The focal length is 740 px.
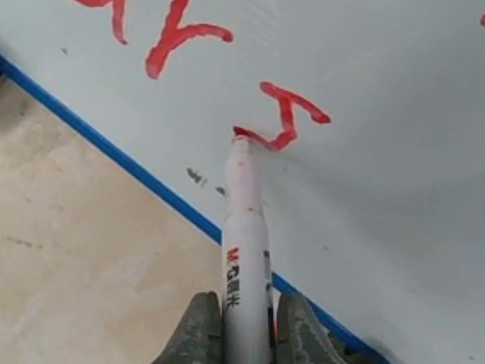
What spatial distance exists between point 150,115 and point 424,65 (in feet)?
0.269

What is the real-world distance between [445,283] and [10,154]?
146 millimetres

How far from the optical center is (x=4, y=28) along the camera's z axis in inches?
8.10

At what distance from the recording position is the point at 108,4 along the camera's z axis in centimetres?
17.8

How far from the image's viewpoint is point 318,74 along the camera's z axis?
159mm

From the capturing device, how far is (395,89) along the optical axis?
0.151 m

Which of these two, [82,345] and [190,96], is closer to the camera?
[190,96]

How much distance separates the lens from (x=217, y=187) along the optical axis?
8.10 inches

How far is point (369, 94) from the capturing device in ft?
0.509

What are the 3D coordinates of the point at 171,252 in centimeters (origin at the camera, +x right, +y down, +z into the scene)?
(-2.3, 2.4, 24.9)

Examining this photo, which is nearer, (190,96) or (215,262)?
(190,96)

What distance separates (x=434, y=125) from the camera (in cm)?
15.2

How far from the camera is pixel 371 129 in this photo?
16.2cm

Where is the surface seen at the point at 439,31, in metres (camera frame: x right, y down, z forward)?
(0.037, -0.028, 0.137)

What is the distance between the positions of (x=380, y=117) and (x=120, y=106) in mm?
78

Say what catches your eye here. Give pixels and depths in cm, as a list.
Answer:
- white marker (244,219): 15.8 cm

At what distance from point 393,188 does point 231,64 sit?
0.047m

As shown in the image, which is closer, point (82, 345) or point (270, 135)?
point (270, 135)
